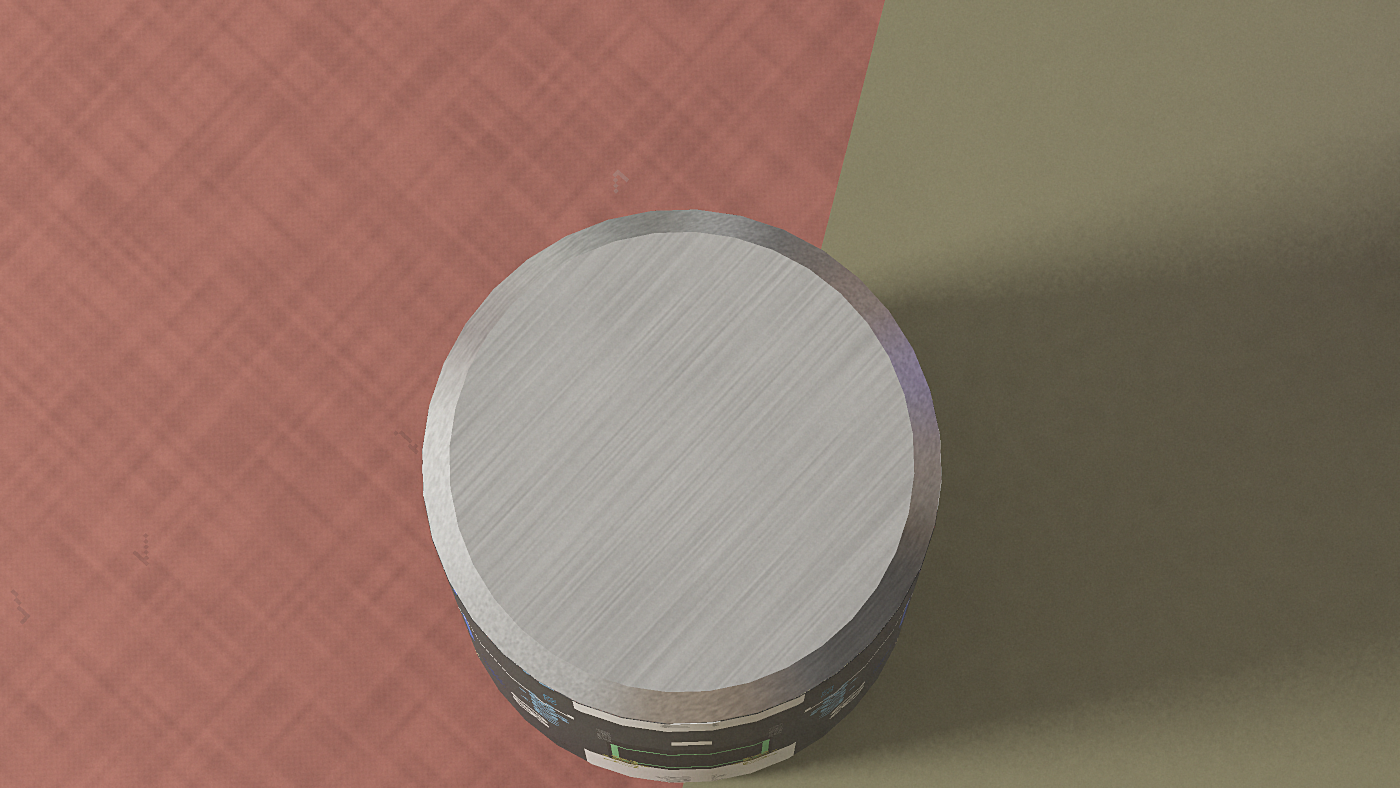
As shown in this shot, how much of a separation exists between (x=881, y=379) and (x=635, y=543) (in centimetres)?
4.2

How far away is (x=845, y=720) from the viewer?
0.864m

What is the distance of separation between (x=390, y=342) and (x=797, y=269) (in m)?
0.128

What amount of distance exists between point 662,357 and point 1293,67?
0.164 m

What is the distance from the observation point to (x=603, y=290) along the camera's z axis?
763mm

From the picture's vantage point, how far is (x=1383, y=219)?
2.875ft

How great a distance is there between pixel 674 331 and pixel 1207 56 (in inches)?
6.07

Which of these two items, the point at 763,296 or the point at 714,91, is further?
the point at 714,91

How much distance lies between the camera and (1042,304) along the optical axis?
2.868 feet

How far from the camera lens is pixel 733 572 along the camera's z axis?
2.483 ft

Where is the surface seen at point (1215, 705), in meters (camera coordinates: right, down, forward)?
(0.083, 0.050, 0.864)

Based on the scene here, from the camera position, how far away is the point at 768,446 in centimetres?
75.9

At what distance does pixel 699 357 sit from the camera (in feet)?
2.498

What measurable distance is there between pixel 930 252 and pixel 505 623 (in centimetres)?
14.6

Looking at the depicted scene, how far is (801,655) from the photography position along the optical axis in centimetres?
75.5

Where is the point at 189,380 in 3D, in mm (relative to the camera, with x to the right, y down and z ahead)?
(-83, -2, 873)

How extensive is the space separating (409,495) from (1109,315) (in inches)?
4.63

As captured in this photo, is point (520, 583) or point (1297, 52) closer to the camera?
point (520, 583)

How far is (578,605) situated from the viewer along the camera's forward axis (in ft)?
2.480

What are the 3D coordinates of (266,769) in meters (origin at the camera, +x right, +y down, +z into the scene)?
(-0.070, 0.060, 0.863)
